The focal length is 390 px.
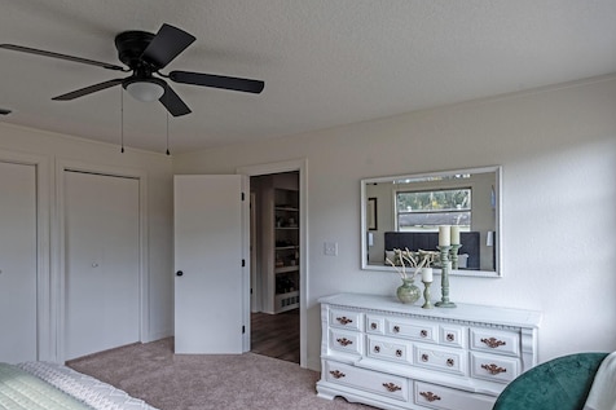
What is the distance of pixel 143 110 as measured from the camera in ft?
9.88

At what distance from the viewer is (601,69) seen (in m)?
2.54

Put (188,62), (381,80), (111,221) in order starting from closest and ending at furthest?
1. (188,62)
2. (381,80)
3. (111,221)

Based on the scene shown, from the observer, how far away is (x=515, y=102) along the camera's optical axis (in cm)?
291

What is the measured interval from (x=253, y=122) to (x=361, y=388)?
232 centimetres

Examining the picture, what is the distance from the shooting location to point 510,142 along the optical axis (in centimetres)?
291

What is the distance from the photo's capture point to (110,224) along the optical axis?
4.06 m

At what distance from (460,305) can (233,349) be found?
7.59ft

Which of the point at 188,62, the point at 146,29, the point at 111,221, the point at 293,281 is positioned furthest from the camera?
the point at 293,281

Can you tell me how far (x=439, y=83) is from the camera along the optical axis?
2678 mm

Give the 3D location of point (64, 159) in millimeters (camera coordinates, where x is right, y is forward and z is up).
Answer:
(-2388, 3661, 444)

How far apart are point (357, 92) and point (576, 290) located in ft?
6.21

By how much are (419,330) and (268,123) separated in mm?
2075

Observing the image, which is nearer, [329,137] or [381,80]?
[381,80]

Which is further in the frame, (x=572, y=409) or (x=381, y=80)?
(x=381, y=80)

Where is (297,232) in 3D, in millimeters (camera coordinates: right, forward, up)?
(-210, 6803, -481)

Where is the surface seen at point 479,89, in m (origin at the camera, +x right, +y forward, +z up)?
(1.13, 2.83, 0.76)

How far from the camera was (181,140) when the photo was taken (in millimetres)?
4061

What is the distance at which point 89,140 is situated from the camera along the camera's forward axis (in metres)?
3.88

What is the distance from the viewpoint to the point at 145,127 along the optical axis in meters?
3.50

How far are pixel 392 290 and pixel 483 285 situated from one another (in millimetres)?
671

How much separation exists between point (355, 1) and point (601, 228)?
2.08 meters

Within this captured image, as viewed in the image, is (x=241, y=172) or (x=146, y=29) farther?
(x=241, y=172)
